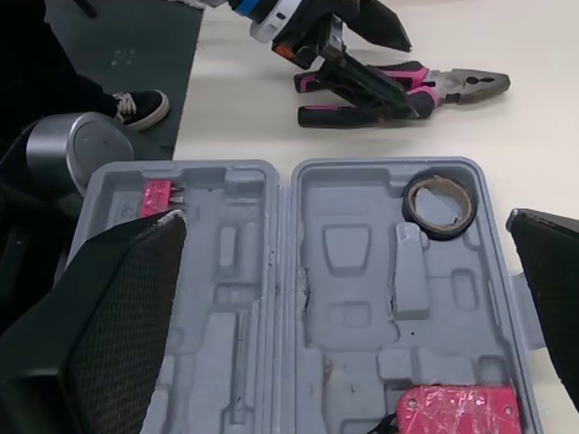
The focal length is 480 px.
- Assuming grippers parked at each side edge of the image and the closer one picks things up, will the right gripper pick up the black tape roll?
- yes
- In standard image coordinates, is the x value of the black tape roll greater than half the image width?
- yes
